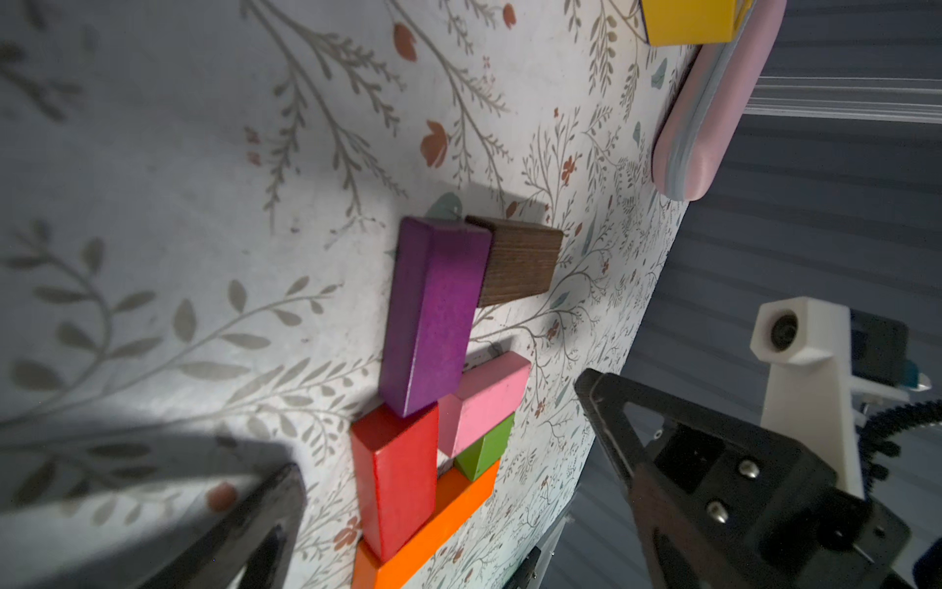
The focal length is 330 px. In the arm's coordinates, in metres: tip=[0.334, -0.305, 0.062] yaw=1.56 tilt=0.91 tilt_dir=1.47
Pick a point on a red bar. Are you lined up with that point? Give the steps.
Red bar: pixel (395, 474)
Going straight down, the gripper lands at: (403, 427)
Gap right in the picture ~ -0.006 m
Gap up in the picture ~ -0.015 m
Picture right, in the arm's axes = (cos(yaw), sin(yaw)) = (cos(1.56), sin(1.56)) = (0.011, 1.000)
Picture up, in the arm's axes = (-sin(yaw), cos(yaw)) = (-1.000, 0.011)
Move = gap right * picture right + gap up * picture up = -0.006 * (0.011, 1.000) + (-0.015) * (-1.000, 0.011) = (0.015, -0.006) m
New position = tip + move = (0.334, -0.305) + (0.015, -0.006) = (0.349, -0.311) m
Distance to move = sqrt(0.015**2 + (-0.006)**2) = 0.016 m
Lined up (within 0.02 m)? 0.016 < 0.02, so yes
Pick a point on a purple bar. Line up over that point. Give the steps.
Purple bar: pixel (433, 310)
Going straight down, the gripper lands at: (403, 427)
Gap right in the picture ~ 0.015 m
Gap up in the picture ~ 0.038 m
Picture right, in the arm's axes = (cos(yaw), sin(yaw)) = (cos(1.56), sin(1.56)) = (0.011, 1.000)
Picture up, in the arm's axes = (-sin(yaw), cos(yaw)) = (-1.000, 0.011)
Move = gap right * picture right + gap up * picture up = 0.015 * (0.011, 1.000) + 0.038 * (-1.000, 0.011) = (-0.038, 0.015) m
New position = tip + move = (0.334, -0.305) + (-0.038, 0.015) = (0.296, -0.290) m
Distance to move = sqrt((-0.038)**2 + 0.015**2) = 0.041 m
Already lined up (within 0.02 m)? 0.041 >= 0.02, so no
